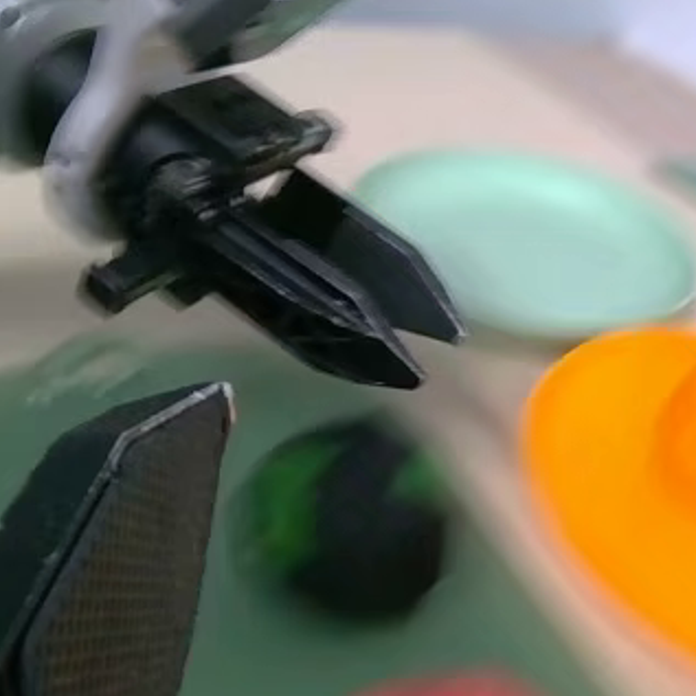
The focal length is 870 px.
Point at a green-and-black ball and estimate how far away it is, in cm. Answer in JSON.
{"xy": [348, 506], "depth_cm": 23.3}
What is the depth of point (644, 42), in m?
0.850
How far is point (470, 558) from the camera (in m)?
0.293
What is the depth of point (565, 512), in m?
0.314
